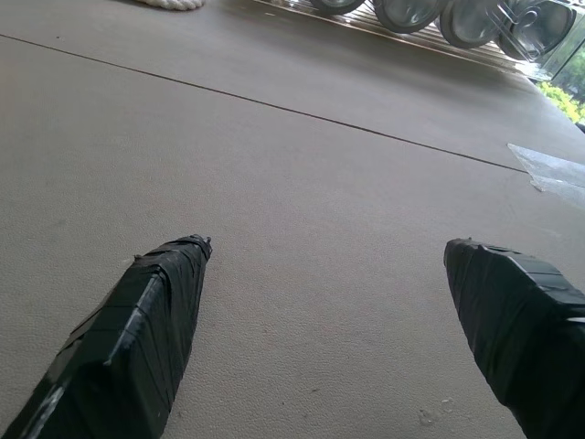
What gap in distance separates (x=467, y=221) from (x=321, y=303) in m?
0.113

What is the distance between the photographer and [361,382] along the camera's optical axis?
0.117 m

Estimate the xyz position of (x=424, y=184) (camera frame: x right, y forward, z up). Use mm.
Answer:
(82, 217, 21)

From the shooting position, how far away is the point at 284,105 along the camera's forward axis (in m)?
0.242

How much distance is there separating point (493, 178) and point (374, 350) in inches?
6.96

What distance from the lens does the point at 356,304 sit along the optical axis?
0.140m

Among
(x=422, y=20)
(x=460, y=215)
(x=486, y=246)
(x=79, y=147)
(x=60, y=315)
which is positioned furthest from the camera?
(x=422, y=20)

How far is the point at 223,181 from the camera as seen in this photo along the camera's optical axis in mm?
172

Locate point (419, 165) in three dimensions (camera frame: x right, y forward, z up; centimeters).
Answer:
(8.5, 23.2, 3.5)

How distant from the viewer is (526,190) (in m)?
0.244

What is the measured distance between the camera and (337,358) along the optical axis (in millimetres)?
122

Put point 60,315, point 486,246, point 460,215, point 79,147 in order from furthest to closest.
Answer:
point 460,215 > point 79,147 > point 60,315 > point 486,246

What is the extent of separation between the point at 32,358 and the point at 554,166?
0.349 meters

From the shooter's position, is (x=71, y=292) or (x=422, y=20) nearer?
(x=71, y=292)

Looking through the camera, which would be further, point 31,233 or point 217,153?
point 217,153

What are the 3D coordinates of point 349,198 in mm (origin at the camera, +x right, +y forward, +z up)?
(32, 188, 11)

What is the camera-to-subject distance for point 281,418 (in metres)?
0.104

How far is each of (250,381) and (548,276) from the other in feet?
0.272

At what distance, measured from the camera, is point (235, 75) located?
258mm

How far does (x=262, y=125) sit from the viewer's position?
8.53 inches

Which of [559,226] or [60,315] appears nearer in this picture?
[60,315]

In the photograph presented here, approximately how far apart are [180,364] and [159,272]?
0.078 feet

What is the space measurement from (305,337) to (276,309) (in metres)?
0.014
